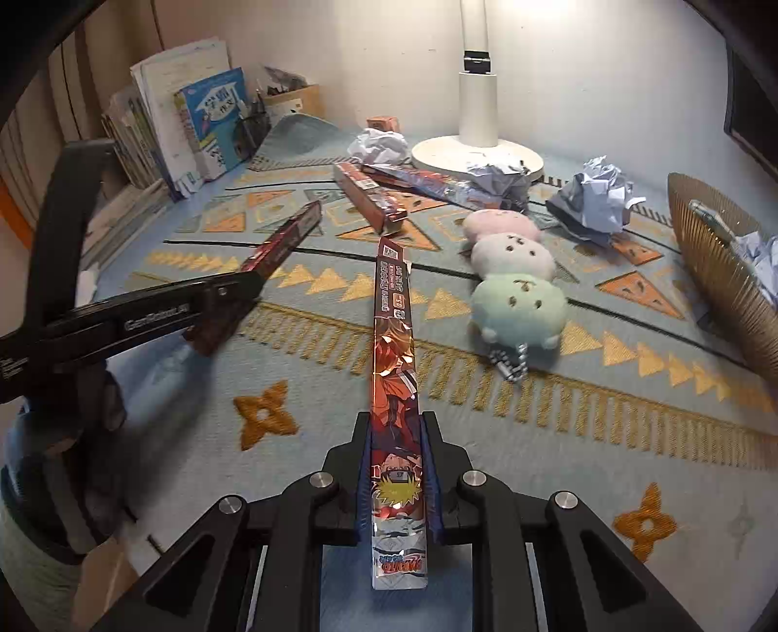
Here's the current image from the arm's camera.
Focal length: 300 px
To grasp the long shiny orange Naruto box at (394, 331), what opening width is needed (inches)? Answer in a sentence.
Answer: Side to side, the width of the long shiny orange Naruto box at (394, 331) is about 0.7 in.
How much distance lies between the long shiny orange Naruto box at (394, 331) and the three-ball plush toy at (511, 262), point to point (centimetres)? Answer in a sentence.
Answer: Measured in 3D, the distance from the long shiny orange Naruto box at (394, 331) to the three-ball plush toy at (511, 262) is 7.3 cm.
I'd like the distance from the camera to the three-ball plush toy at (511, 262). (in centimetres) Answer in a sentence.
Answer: The estimated depth of the three-ball plush toy at (511, 262) from the camera is 14.6 cm.
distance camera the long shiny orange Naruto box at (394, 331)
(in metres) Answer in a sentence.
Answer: From the viewpoint of this photo, the long shiny orange Naruto box at (394, 331) is 0.139 m away.
